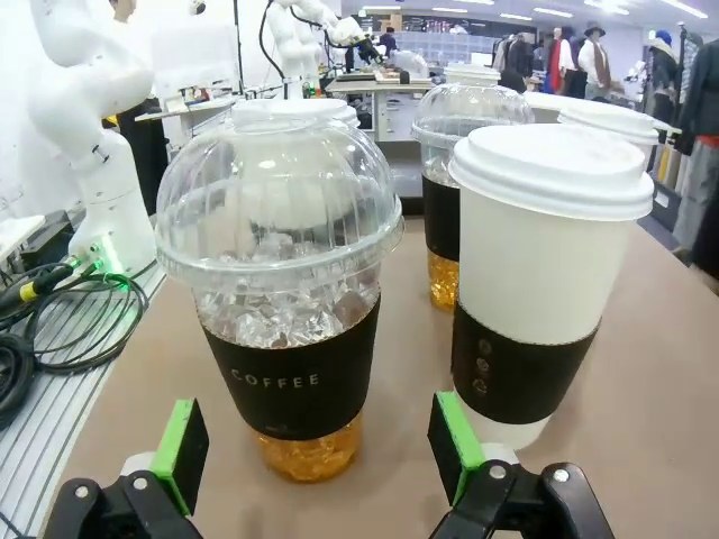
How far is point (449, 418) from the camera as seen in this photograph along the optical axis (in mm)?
115

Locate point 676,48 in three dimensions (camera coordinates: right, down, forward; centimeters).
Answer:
(313.5, -229.8, 263.7)

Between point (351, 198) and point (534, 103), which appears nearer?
point (351, 198)

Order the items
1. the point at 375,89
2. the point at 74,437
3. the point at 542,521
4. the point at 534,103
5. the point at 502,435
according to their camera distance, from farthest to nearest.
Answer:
the point at 375,89 > the point at 534,103 > the point at 74,437 > the point at 502,435 > the point at 542,521

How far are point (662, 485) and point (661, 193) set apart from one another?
3.314 meters

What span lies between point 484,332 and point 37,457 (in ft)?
1.649

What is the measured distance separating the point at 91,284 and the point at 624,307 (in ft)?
2.600

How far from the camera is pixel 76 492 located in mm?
70

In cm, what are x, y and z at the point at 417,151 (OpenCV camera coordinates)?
(10.3, -23.4, 70.6)

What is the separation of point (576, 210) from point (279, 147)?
0.319 ft

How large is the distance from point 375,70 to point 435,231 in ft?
7.843

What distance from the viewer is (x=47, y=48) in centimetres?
45.5

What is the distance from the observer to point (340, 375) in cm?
15.4

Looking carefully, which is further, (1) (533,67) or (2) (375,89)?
(1) (533,67)

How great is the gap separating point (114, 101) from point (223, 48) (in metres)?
1.857

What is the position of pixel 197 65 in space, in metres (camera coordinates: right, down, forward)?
(-0.910, -1.199, 1.923)

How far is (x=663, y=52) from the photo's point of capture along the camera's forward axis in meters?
2.621

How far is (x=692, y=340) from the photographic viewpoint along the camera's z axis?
27.2 centimetres

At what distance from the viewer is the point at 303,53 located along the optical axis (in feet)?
6.878

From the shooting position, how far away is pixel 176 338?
0.309m

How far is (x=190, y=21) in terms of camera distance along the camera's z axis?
1.957 m

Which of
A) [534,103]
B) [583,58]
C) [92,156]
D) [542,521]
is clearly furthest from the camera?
[583,58]

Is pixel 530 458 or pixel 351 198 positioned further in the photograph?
pixel 530 458
